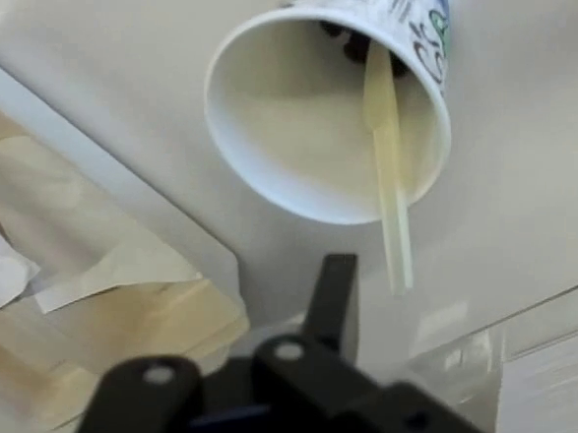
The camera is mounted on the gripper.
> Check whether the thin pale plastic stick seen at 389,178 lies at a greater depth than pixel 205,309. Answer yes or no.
No.
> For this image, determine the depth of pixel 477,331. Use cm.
46.1 cm.
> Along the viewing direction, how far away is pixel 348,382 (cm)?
Looks like 10.6 cm.
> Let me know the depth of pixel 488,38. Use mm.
332 mm, roughly.
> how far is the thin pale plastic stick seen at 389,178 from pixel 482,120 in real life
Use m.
Looks like 0.125 m.
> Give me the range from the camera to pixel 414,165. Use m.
Roughly 0.262 m from the viewpoint.
